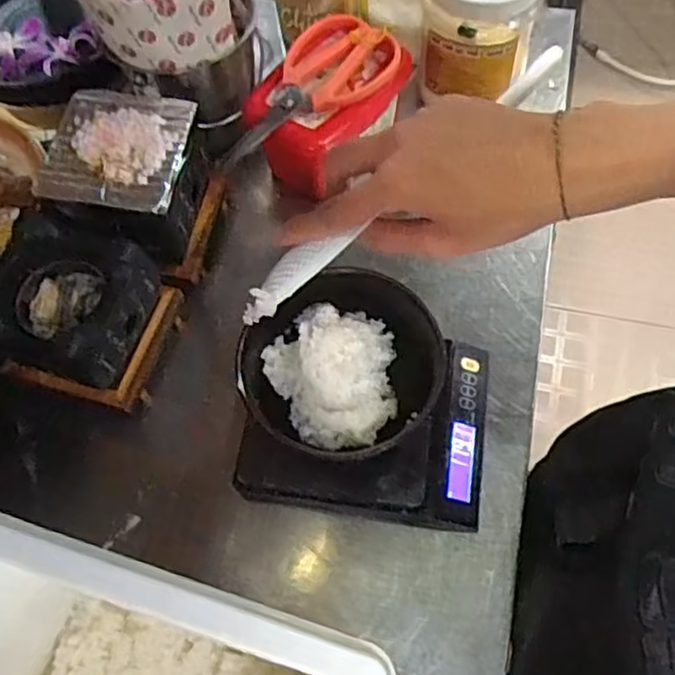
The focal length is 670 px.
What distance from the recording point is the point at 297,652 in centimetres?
34.4

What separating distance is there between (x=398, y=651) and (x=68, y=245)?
43.0 centimetres

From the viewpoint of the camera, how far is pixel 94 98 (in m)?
0.598

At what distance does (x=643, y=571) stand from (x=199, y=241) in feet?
1.574

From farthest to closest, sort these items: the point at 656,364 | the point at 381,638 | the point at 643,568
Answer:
the point at 656,364 > the point at 381,638 > the point at 643,568

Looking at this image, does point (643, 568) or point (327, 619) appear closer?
point (643, 568)

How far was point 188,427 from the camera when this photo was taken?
23.83 inches

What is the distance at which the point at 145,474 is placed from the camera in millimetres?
593

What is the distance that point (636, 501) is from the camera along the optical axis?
33.3cm

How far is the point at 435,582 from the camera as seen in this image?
540mm

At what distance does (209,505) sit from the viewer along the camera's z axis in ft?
1.901

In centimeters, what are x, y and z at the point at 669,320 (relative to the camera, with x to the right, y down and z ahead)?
(72.1, -3.7, 145.8)

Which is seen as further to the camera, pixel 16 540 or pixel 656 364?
pixel 656 364

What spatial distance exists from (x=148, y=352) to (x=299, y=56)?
1.045 feet

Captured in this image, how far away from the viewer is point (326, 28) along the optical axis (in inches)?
25.72

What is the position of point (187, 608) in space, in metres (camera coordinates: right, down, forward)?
(-0.079, 0.143, 0.355)

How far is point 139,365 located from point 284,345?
150 millimetres

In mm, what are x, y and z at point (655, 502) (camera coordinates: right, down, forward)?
(152, 79, 320)

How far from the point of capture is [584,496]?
454 mm

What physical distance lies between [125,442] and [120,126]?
27.8 centimetres

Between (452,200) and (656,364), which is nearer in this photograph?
(452,200)

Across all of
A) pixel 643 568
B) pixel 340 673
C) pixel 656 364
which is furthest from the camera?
pixel 656 364

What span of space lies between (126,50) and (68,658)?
1.609 ft
